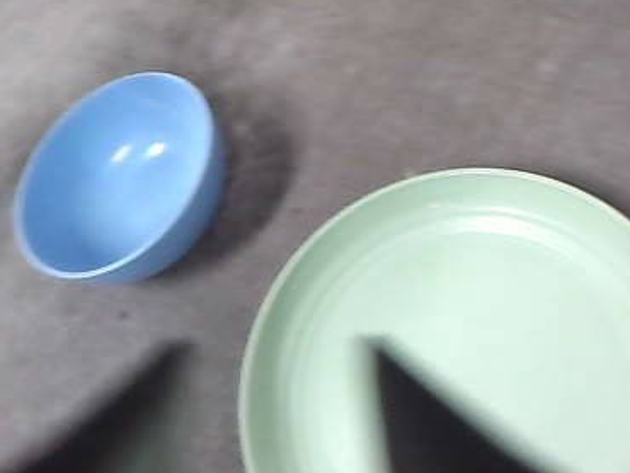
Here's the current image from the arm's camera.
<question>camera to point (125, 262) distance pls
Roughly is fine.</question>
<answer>16in</answer>
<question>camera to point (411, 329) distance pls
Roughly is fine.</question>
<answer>15in</answer>
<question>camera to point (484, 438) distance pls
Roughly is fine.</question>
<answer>4in</answer>
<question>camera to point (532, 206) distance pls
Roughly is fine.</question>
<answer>14in</answer>
